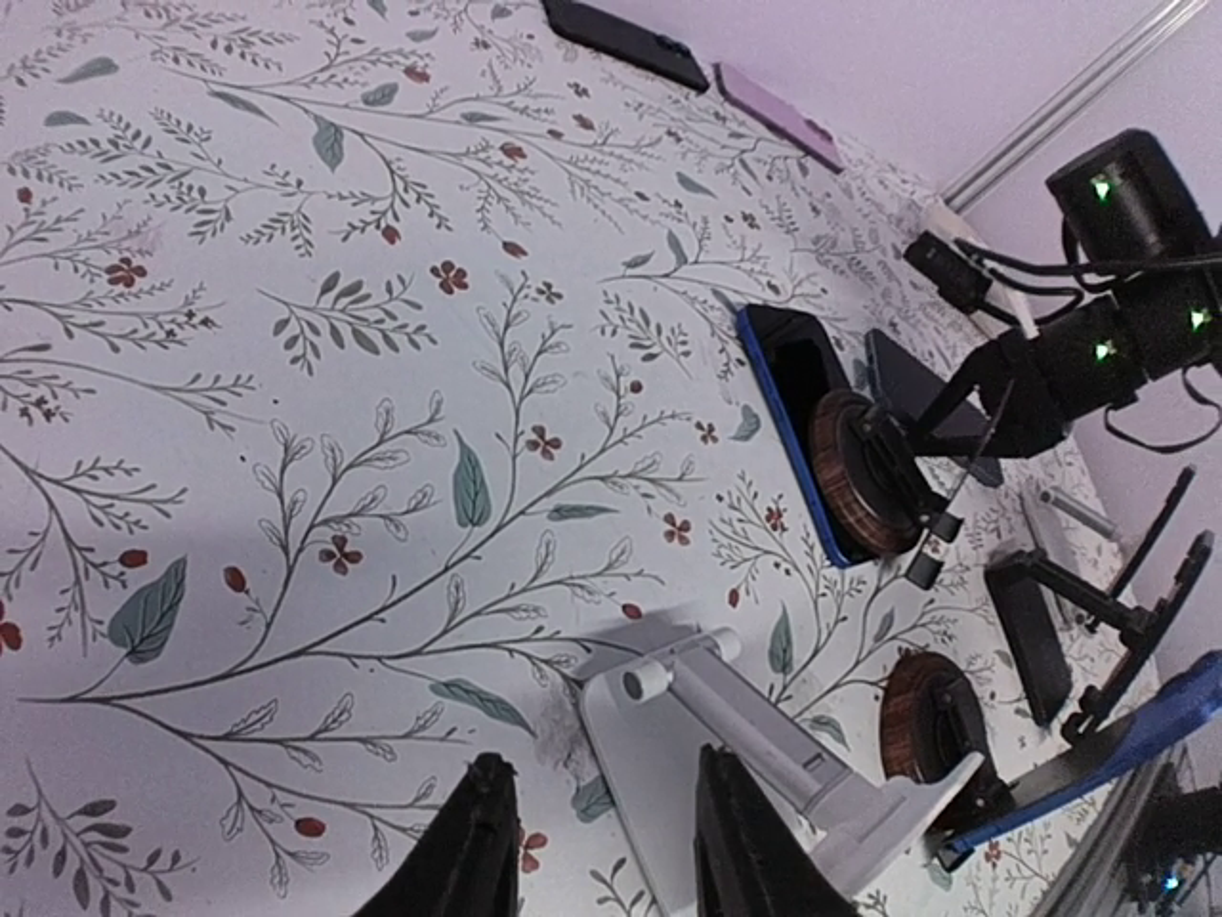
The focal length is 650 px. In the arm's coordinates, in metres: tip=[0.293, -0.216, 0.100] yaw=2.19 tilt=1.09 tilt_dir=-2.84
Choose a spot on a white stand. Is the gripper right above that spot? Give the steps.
White stand: at (652, 715)
Going straight down, the gripper lands at: (435, 786)
Gap right in the picture ≈ 0.071 m
Gap up in the picture ≈ 0.028 m
Picture right, in the arm's axes = (cos(yaw), sin(yaw)) = (cos(2.19), sin(2.19)) = (-0.580, 0.814)
Picture up, in the arm's axes = (-sin(yaw), cos(yaw)) = (-0.814, -0.580)
Move = gap right × picture right + gap up × picture up = 0.071 × (-0.580, 0.814) + 0.028 × (-0.814, -0.580) = (-0.064, 0.042) m
New position = tip + move = (0.293, -0.216) + (-0.064, 0.042) = (0.229, -0.174) m
Distance to move = √((-0.064)² + 0.042²) = 0.077 m
Lined up (within 0.02 m)? 0.077 ≥ 0.02, so no
